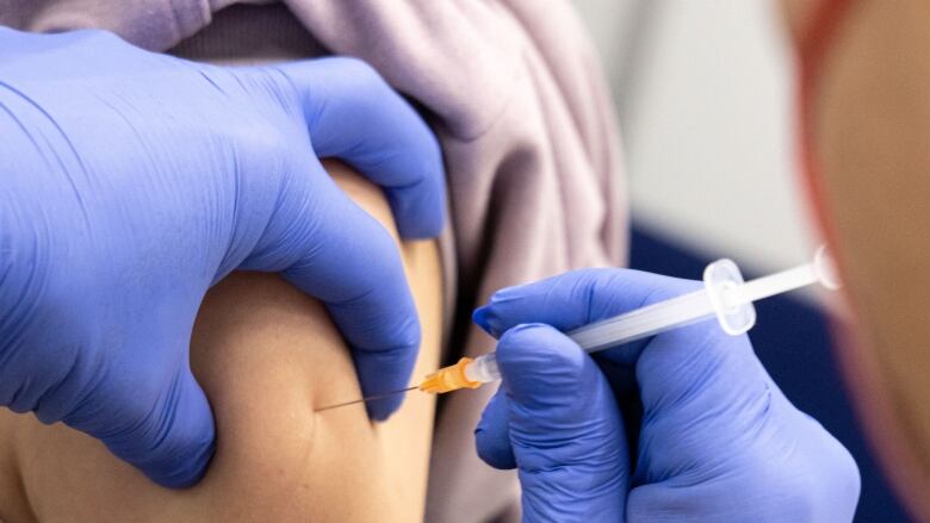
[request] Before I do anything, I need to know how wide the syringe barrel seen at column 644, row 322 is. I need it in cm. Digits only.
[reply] 0.6
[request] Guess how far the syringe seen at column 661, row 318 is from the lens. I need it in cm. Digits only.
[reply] 28.3
